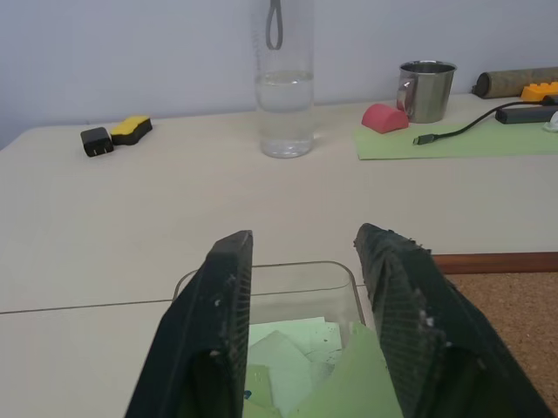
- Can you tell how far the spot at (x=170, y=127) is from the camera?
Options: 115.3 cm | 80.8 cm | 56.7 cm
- 56.7 cm
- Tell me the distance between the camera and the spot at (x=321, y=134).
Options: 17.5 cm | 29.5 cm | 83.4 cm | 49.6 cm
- 49.6 cm
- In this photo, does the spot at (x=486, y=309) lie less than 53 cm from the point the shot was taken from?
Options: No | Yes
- Yes
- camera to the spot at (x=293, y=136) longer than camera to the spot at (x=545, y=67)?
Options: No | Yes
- No
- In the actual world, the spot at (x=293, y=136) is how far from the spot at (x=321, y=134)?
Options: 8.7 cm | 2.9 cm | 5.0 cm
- 8.7 cm
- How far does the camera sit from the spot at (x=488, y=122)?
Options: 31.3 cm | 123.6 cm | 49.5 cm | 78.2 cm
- 49.5 cm
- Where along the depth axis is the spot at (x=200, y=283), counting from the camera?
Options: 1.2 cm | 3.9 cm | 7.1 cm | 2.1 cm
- 7.1 cm
